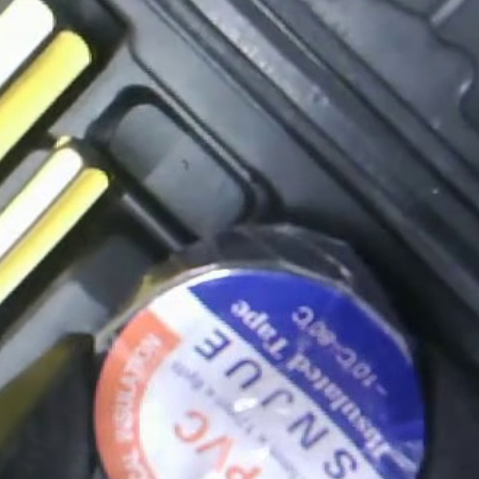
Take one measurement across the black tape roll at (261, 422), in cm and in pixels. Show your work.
Real size ≈ 4.9 cm
Edge pixels: (95, 406), (424, 429)
Size in the image = sqrt((424 - 95)^2 + (429 - 406)^2) = 330 px
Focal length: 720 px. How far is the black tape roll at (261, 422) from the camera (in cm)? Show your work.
Depth = focal length * real size / size in the image = 720 * 4.9 / 330 = 10.7 cm
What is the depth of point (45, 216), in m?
0.132
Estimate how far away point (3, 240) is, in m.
0.133
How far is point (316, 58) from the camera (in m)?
0.120
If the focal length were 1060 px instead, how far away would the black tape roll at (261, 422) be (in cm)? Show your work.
Depth = focal length * real size / size in the image = 1060 * 4.9 / 330 = 15.7 cm
